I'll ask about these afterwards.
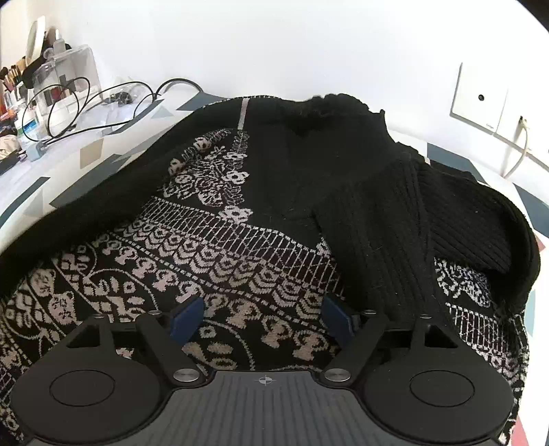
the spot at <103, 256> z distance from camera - 18 cm
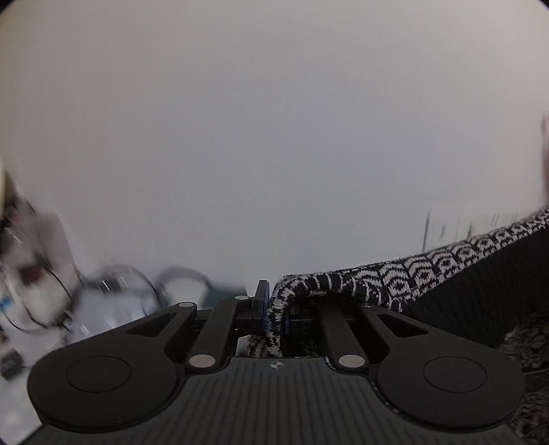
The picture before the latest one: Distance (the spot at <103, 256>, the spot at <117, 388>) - 17 cm
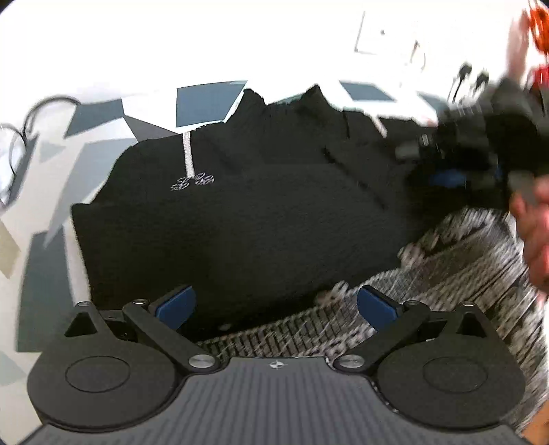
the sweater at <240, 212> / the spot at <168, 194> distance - 7 cm
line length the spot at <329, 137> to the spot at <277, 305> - 20 cm
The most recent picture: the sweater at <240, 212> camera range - 20 cm
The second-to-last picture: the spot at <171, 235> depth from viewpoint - 57 cm
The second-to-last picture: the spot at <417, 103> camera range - 41 cm
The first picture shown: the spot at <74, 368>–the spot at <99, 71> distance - 75 cm
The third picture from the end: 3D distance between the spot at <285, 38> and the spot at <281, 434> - 45 cm
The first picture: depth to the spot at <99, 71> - 48 cm
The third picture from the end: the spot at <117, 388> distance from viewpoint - 5 cm
